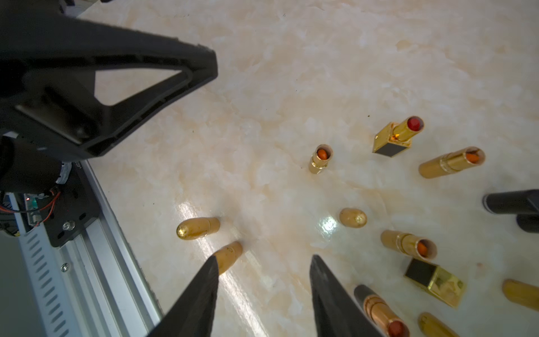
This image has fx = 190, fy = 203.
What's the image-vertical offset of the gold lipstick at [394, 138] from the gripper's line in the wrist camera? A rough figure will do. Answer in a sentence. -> That's 0.02 m up, gripper frame.
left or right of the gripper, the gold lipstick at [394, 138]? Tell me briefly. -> Hmm, right.
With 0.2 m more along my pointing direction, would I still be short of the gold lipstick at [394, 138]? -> Nope
